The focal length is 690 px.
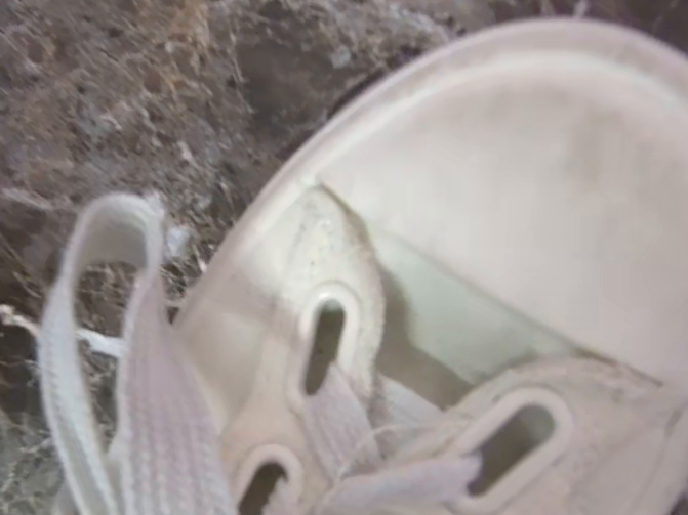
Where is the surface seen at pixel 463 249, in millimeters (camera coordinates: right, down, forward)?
(20, -1, 125)

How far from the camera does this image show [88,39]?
0.641ft

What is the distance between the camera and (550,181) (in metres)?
0.12

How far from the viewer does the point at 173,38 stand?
19.1cm

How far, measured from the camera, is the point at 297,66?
0.18 m

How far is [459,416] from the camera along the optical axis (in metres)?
0.12

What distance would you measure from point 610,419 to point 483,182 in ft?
0.14

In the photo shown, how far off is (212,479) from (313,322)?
34 mm

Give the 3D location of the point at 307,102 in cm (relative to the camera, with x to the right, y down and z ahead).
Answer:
(-1.1, -3.6, 18.2)

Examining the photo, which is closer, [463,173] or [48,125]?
[463,173]

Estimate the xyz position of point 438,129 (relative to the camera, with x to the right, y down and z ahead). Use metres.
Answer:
(0.015, -0.020, 0.127)

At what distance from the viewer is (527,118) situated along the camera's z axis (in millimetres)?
123

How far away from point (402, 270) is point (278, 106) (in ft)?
0.24

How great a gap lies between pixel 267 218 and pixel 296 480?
0.158 feet

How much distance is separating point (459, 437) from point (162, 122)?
0.383ft

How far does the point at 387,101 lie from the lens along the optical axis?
0.13 m

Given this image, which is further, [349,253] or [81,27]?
[81,27]

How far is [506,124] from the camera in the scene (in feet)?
0.41

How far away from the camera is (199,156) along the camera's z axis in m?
0.18

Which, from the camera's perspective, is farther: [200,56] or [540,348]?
[200,56]

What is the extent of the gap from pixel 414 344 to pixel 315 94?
0.08 m
